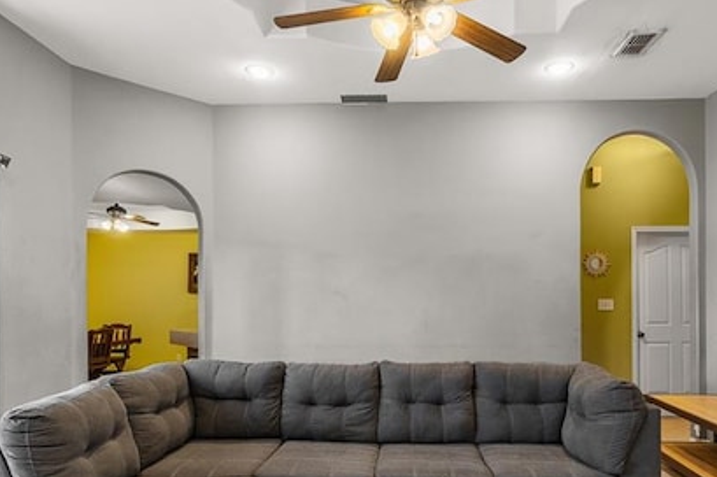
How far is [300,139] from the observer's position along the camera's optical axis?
4.70 m

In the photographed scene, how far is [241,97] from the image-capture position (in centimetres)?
456

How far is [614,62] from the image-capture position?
3.66m

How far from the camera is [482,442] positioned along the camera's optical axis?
2883 mm

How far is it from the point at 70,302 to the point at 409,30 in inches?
121

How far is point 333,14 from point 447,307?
8.67ft

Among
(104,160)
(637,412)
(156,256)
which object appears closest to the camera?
(637,412)

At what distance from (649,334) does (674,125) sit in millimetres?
2336

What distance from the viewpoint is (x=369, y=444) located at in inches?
115

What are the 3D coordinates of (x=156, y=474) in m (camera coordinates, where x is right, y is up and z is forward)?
(-0.97, -1.15, 2.52)

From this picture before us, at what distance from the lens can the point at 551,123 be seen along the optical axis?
443cm

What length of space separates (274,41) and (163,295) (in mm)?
6253

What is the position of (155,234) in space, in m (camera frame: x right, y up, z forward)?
(-3.30, 0.04, 8.89)

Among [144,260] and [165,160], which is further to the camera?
[144,260]

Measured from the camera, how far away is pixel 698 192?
13.9ft

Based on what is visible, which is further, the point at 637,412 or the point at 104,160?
the point at 104,160

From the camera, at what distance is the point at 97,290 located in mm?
8946

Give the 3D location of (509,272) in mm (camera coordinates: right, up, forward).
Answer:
(1302, -299, 4357)

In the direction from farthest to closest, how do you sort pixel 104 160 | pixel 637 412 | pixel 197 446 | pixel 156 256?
pixel 156 256
pixel 104 160
pixel 197 446
pixel 637 412

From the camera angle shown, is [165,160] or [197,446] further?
[165,160]

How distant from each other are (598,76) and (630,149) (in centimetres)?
210

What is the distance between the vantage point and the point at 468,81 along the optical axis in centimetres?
407

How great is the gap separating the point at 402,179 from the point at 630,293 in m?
2.95
